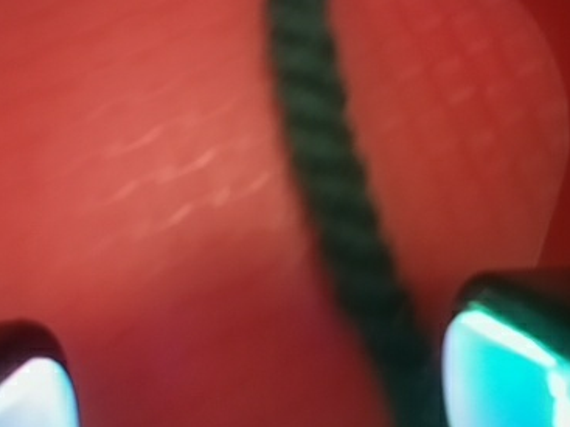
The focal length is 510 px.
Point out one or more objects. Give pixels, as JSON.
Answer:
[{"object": "rope", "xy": [330, 179]}]

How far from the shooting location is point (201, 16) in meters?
0.12

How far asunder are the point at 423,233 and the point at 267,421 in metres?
0.06

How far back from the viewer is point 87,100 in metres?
0.12

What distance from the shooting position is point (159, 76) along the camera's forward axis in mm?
118

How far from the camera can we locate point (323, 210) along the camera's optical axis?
120 millimetres

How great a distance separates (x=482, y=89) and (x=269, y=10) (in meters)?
0.06

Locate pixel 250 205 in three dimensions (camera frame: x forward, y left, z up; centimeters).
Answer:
(11.8, 0.8, 0.2)

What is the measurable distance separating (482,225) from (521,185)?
15mm

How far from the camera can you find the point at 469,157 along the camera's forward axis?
12.5cm

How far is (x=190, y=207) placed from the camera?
0.382 feet

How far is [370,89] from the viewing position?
12.4 centimetres

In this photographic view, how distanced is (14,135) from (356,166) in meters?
0.08

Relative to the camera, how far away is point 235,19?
12.0 cm

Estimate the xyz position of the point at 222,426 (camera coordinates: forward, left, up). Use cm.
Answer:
(11.4, 1.3, -4.6)
